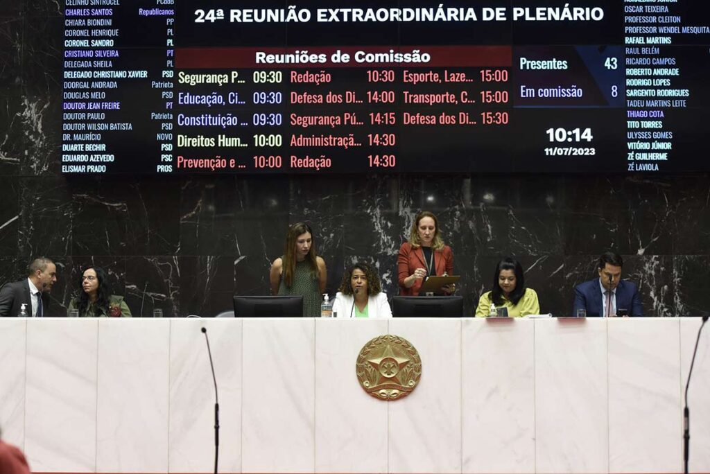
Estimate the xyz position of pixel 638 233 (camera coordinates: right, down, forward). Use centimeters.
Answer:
(269, -3, 841)

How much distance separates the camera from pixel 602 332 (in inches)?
234

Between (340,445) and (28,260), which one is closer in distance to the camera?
(340,445)

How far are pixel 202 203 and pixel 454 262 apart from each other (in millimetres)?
2477

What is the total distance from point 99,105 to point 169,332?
3151mm

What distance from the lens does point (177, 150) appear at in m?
8.21

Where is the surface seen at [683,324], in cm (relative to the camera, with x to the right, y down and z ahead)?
(219, 58, 591)

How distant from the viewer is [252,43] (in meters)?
8.27

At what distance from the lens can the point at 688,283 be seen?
834cm

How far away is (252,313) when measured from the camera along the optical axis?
6.16 metres

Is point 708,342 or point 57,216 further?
point 57,216

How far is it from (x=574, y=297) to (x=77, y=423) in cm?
453

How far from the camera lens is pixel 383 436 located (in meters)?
5.88

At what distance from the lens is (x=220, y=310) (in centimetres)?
847

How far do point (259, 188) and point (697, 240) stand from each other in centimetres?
418

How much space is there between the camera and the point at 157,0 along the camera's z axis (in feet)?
27.3

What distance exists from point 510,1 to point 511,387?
4.00 metres

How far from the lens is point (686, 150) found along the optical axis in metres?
8.12

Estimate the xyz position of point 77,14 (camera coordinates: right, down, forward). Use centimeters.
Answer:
(-261, -210, 835)

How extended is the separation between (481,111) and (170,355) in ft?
12.5
